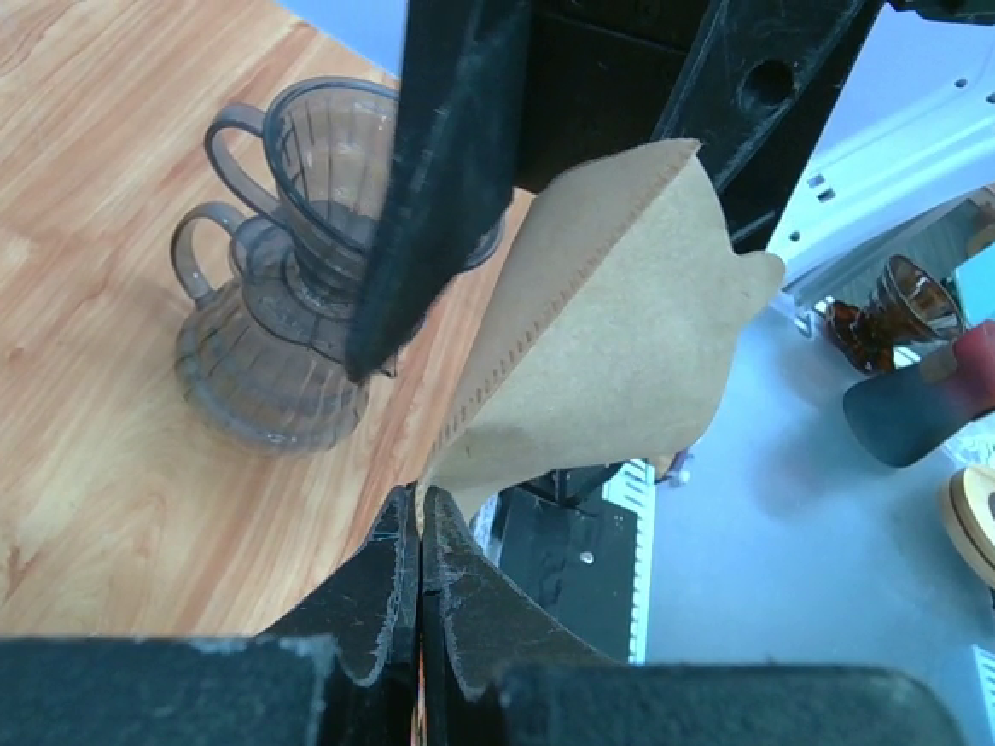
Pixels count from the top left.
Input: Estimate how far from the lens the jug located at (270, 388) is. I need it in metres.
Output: 0.363 m
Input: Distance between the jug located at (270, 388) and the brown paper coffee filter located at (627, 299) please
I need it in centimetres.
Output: 25.8 cm
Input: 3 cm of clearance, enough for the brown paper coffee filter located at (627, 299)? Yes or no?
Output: No
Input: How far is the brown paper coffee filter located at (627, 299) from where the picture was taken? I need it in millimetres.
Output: 131 mm
